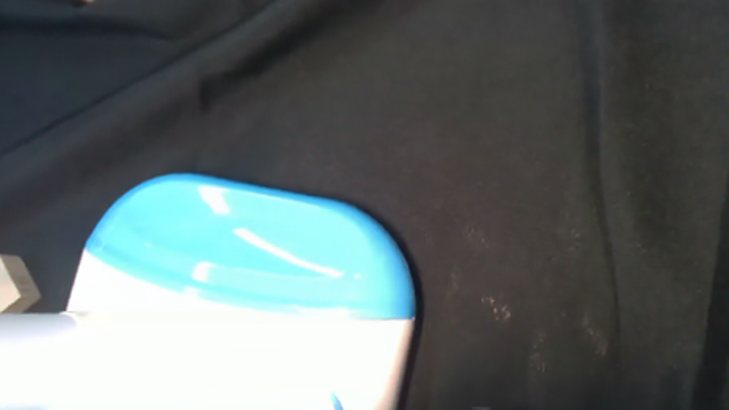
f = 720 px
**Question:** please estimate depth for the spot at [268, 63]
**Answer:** Maybe 33.6 cm.

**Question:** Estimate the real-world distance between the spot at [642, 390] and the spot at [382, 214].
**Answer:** About 12.7 cm, straight-line.

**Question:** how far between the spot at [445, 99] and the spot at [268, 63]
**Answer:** Somewhere around 8.4 cm.

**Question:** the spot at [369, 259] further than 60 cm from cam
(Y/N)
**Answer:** N

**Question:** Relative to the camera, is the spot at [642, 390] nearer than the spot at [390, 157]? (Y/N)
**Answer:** Y

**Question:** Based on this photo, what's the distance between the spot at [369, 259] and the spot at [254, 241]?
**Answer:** Best guess: 5.1 cm.

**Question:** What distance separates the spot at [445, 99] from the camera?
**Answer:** The spot at [445, 99] sits about 31.3 cm away.

